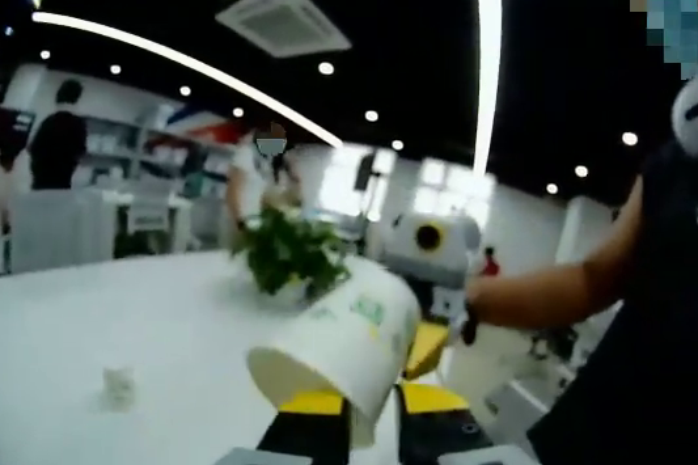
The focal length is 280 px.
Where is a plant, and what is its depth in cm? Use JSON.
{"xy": [287, 248], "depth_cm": 77.7}
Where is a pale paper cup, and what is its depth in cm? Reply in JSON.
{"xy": [349, 343], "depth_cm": 10.5}
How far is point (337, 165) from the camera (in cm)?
619.8
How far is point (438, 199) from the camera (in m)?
5.623
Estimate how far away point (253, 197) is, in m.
1.602
